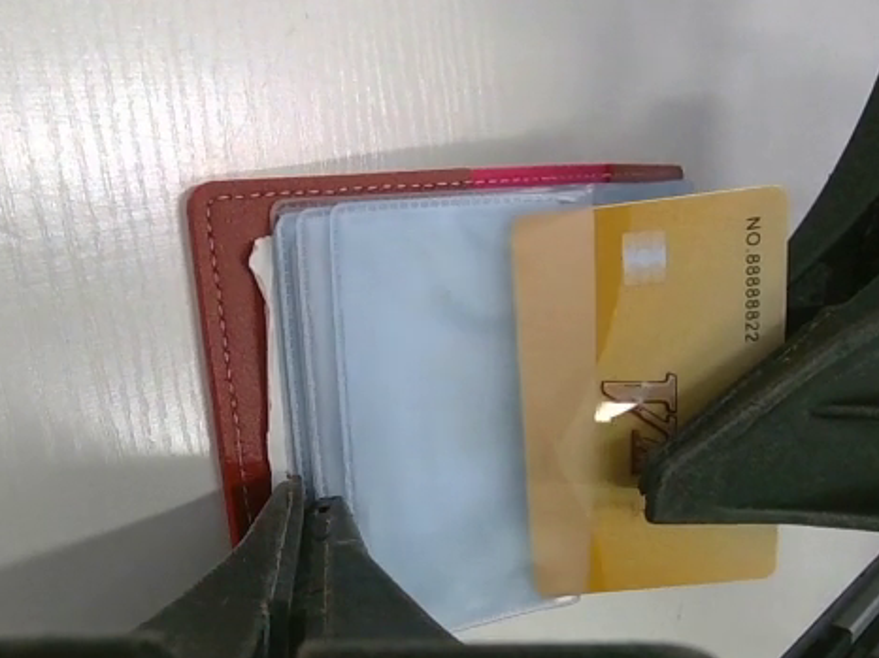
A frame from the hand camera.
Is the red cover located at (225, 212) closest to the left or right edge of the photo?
Left

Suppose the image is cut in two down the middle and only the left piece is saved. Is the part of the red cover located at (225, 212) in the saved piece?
Yes

